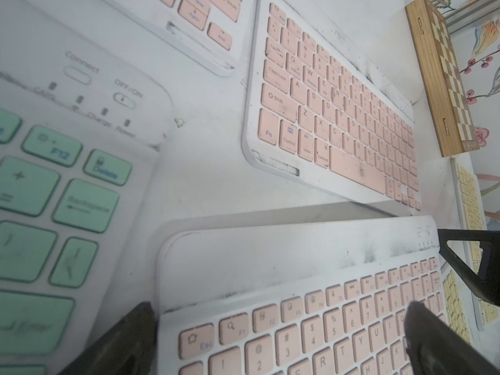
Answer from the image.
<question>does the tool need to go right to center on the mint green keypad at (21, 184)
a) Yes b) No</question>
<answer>b) No</answer>
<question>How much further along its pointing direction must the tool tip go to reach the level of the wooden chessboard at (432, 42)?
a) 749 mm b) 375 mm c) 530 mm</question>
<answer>b) 375 mm</answer>
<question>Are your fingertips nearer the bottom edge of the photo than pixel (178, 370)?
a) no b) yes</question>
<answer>a) no</answer>
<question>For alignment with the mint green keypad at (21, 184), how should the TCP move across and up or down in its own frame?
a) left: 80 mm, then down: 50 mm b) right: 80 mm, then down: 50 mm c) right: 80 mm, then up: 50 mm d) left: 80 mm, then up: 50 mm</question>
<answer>d) left: 80 mm, then up: 50 mm</answer>
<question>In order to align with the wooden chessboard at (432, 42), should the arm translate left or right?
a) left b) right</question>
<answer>b) right</answer>
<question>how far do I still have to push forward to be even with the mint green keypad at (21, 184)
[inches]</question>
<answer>0.2 in</answer>
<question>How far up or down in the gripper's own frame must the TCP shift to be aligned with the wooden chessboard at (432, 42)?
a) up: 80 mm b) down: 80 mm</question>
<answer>a) up: 80 mm</answer>
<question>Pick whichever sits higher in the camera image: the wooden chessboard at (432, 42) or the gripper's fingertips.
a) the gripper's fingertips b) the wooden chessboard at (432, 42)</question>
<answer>b) the wooden chessboard at (432, 42)</answer>
